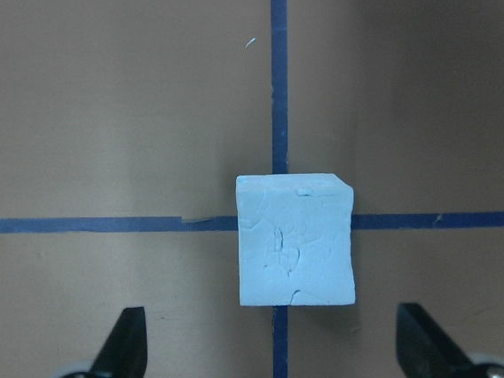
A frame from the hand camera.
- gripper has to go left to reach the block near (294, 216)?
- No.
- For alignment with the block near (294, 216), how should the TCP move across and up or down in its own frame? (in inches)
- Right by 0.6 inches, up by 1.1 inches.
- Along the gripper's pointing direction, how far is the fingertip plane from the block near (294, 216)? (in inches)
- 1.9 inches.
